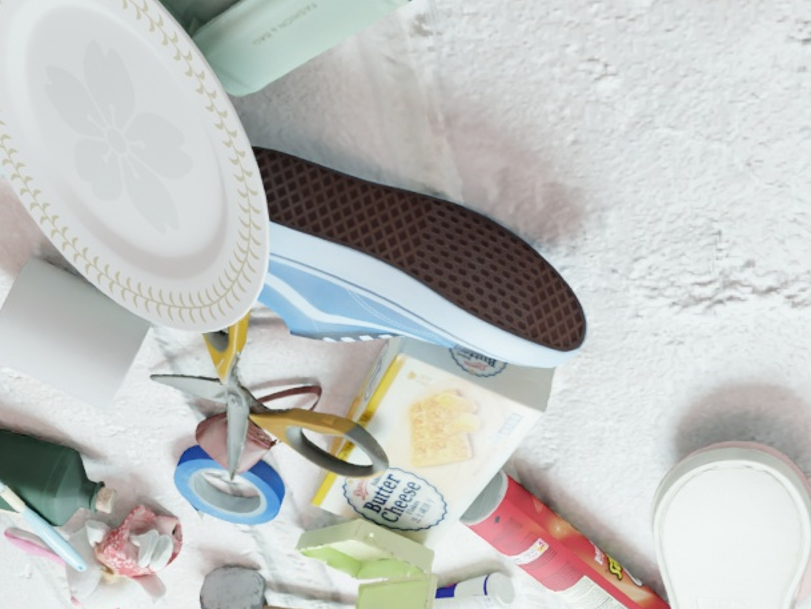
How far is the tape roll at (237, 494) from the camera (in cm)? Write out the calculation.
Edge pixels: (173, 474), (284, 499)
Actual span ≈ 9.5 cm
Span in the image = √((284 - 173)² + (499 - 474)²) = 114 px
Focal length ≈ 1220 px
Depth = focal length × actual span / span in the image = 1220 × 9.5 / 114 = 101.7 cm
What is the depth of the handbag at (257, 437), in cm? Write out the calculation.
Edge pixels: (208, 456), (316, 382)
Actual span ≈ 10.1 cm
Span in the image = √((316 - 208)² + (456 - 382)²) = 131 px
Depth = focal length × actual span / span in the image = 1220 × 10.1 / 131 = 94.1 cm
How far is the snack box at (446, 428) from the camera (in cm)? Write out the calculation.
Edge pixels: (474, 354), (396, 531)
Actual span ≈ 13.7 cm
Span in the image = √((474 - 396)² + (531 - 354)²) = 193 px
Depth = focal length × actual span / span in the image = 1220 × 13.7 / 193 = 86.6 cm
